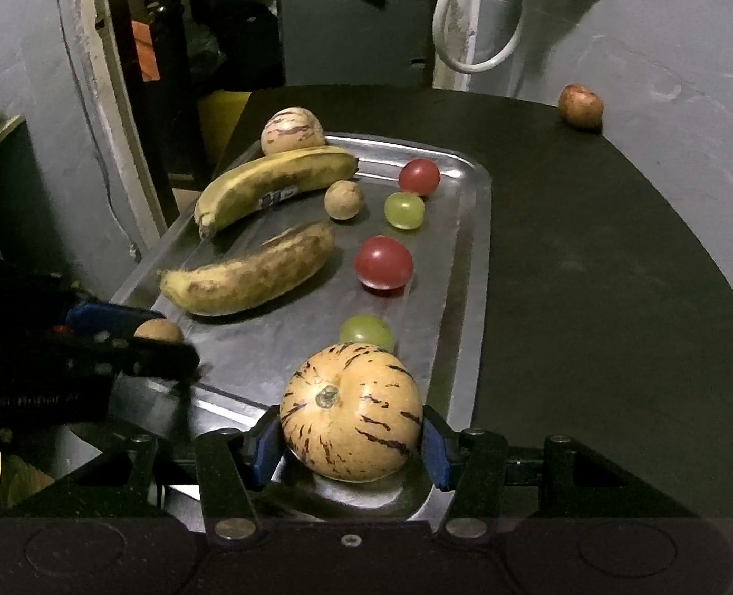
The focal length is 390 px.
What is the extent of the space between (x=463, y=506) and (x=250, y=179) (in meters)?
0.246

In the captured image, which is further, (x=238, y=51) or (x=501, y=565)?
(x=238, y=51)

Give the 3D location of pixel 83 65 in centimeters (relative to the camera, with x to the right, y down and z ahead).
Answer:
(-57.6, -49.3, 54.9)

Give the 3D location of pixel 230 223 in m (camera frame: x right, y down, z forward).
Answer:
(-0.093, -0.051, 0.256)

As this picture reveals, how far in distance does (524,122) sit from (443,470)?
470 mm

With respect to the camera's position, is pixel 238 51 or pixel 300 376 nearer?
pixel 300 376

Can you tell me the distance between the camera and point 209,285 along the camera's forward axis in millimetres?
196

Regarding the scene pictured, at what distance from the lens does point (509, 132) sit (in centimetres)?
40.9

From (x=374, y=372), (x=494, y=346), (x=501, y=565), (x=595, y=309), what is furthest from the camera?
(x=595, y=309)

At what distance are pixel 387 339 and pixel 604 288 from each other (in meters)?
0.173

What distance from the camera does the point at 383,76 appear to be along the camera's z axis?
105.6cm

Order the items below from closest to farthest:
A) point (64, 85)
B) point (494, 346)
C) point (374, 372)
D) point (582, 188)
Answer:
point (374, 372)
point (494, 346)
point (582, 188)
point (64, 85)

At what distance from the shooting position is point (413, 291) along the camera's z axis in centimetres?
23.4

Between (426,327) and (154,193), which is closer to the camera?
(426,327)

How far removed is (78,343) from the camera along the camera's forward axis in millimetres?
108

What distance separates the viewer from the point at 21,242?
2.674ft

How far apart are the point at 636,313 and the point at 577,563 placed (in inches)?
9.89

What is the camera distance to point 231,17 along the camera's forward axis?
1300mm

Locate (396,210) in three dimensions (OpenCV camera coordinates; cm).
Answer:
(2.0, -5.8, 25.9)

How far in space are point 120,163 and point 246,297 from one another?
31.95 inches

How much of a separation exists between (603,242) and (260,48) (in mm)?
1590

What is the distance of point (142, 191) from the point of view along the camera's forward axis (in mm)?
828

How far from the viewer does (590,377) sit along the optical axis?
0.650 ft
